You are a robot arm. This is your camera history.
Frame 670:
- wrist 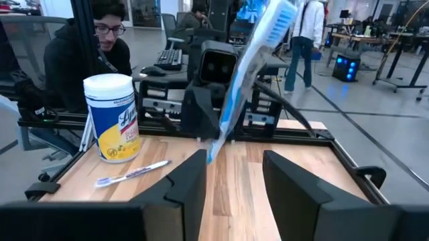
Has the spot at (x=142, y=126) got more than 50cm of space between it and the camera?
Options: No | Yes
Yes

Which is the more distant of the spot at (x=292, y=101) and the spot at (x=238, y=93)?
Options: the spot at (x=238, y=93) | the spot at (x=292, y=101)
the spot at (x=292, y=101)

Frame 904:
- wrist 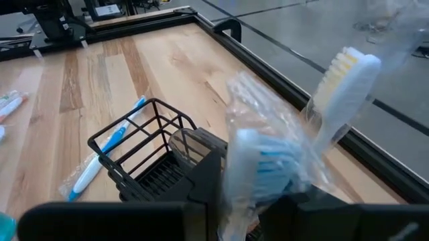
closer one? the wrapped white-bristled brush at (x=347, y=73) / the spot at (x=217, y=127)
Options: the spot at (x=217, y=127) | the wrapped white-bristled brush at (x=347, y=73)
the wrapped white-bristled brush at (x=347, y=73)

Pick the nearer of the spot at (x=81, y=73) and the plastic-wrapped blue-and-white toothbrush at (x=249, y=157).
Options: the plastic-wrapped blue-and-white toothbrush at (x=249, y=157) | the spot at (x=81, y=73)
the plastic-wrapped blue-and-white toothbrush at (x=249, y=157)

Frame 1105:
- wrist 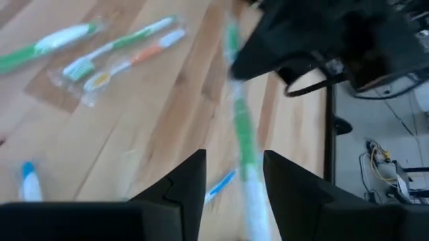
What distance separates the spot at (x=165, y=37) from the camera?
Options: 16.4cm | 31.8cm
31.8cm

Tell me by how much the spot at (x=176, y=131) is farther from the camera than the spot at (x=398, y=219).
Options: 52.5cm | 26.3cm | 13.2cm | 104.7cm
26.3cm

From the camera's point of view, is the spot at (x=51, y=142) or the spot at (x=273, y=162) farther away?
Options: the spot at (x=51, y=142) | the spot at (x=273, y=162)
the spot at (x=51, y=142)

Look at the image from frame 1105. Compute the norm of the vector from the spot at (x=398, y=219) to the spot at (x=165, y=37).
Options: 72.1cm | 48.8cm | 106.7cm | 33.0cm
33.0cm

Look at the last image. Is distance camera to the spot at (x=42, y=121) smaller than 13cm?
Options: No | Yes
No

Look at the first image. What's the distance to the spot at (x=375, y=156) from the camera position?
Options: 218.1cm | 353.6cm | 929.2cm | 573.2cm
218.1cm

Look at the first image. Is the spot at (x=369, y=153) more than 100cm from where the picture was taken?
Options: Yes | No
Yes

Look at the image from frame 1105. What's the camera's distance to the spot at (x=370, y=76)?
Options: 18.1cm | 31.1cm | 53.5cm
18.1cm

